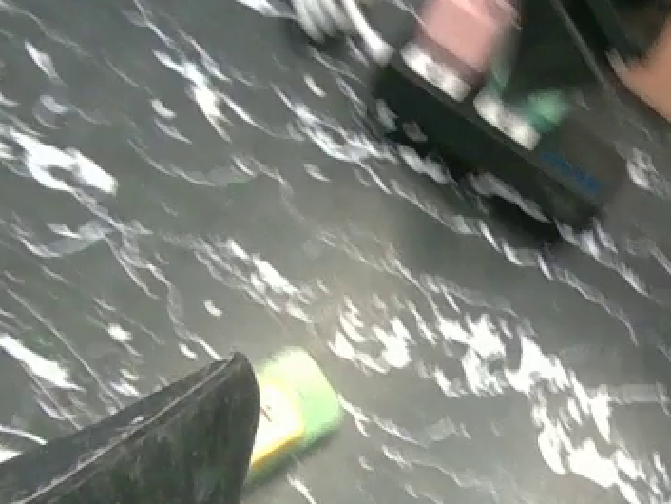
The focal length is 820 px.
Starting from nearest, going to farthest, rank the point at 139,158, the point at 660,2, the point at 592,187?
the point at 660,2 < the point at 592,187 < the point at 139,158

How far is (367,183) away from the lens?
0.511 meters

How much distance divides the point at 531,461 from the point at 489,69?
0.737 feet

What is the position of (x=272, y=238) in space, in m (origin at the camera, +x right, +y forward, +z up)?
(-0.033, 0.492, 0.007)

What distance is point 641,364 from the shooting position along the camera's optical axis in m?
0.485

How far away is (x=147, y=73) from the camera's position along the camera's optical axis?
52.3cm

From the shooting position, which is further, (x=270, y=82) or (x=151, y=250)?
(x=270, y=82)

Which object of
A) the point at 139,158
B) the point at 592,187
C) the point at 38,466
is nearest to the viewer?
the point at 38,466

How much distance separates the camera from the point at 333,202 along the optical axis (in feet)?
1.653

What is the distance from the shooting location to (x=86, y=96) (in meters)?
0.513

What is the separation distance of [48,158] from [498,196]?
0.854 feet

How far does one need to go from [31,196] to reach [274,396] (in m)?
0.192

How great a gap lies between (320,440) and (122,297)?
0.429 feet

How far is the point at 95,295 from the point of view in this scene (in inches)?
18.53

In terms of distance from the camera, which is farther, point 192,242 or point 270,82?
point 270,82

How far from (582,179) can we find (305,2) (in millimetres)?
211

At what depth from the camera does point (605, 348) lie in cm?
48.6

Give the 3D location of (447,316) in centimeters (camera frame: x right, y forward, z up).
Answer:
(6.7, 48.5, -3.8)

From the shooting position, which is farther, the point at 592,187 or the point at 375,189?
the point at 375,189

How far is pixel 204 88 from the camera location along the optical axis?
1.716ft

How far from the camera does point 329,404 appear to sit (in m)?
0.432

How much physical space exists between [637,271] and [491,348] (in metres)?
0.115

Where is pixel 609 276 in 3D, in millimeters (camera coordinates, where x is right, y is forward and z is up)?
(175, 504, -15)
